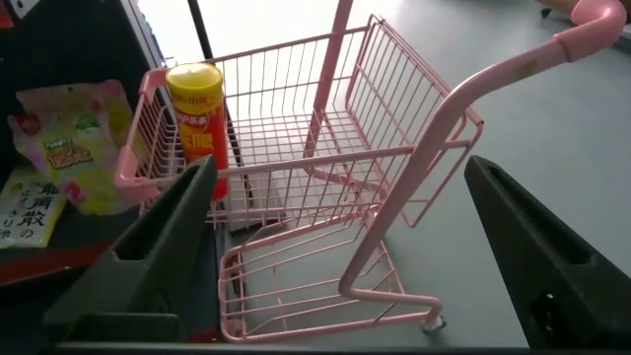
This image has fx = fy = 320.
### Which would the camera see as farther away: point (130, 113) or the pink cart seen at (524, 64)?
point (130, 113)

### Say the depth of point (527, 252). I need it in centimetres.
8

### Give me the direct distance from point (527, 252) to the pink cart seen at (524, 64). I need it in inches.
13

